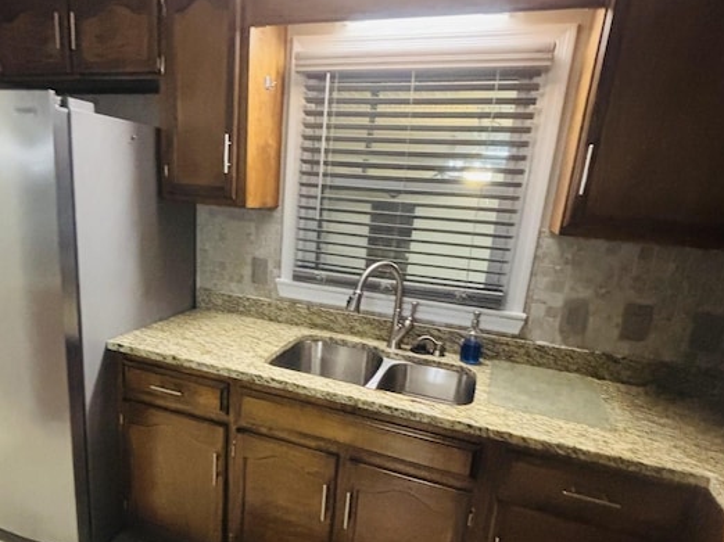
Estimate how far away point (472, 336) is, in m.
1.89
